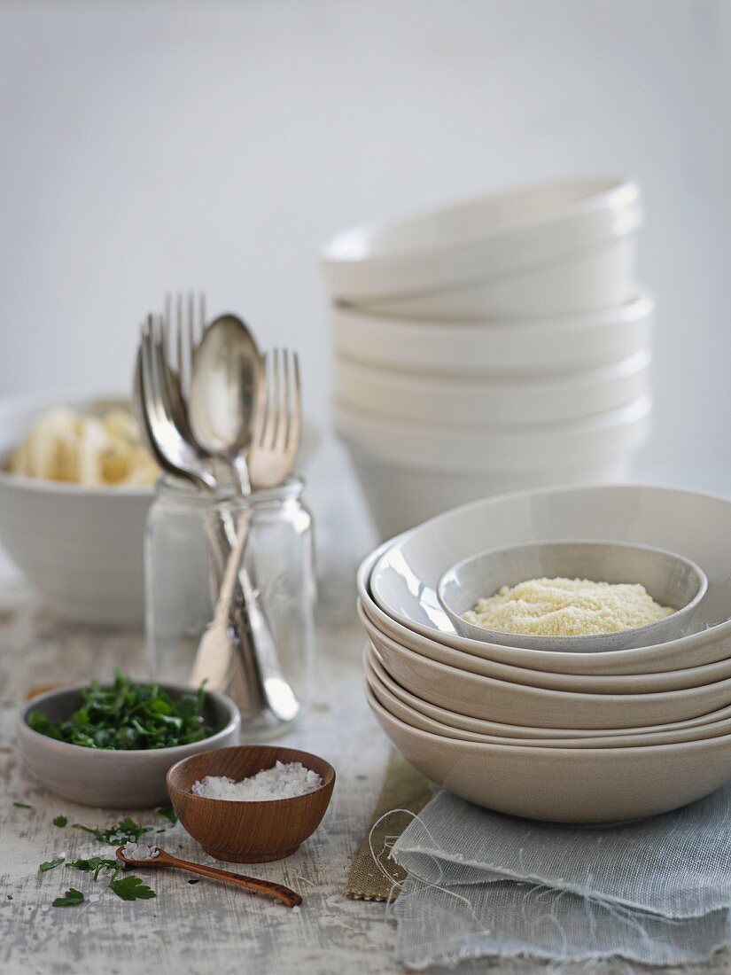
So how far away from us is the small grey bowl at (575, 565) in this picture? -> 0.747 metres
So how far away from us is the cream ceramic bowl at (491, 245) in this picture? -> 0.886 metres
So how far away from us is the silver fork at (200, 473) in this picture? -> 0.802 metres
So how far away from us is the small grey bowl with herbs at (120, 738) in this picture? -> 0.724 metres
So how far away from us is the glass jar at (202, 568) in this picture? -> 0.808 metres
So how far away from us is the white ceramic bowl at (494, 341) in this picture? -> 0.900 metres
